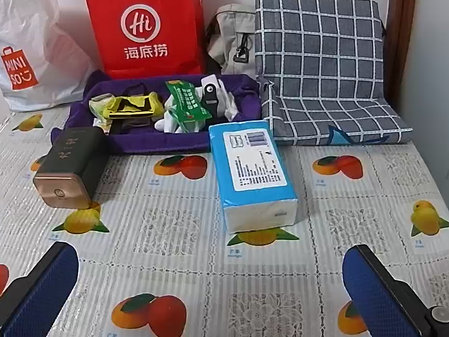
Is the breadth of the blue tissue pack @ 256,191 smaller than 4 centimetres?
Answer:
nope
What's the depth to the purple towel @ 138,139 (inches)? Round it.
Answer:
19 inches
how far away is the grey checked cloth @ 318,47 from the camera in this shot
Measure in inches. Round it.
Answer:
22 inches
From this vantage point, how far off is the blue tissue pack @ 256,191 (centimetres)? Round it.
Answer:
36 centimetres
